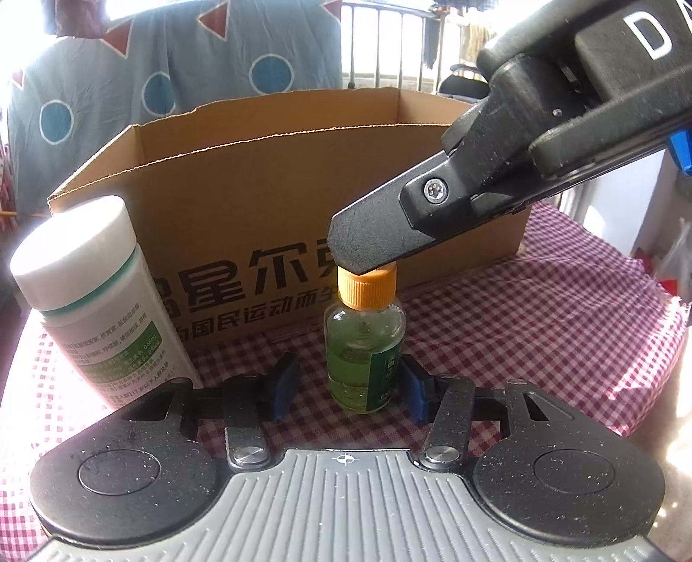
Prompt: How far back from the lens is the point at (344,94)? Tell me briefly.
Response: I'd say 0.296 metres.

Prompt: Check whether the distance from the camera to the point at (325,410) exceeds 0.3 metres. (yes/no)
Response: no

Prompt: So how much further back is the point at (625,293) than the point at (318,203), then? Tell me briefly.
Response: Just about 0.061 metres.

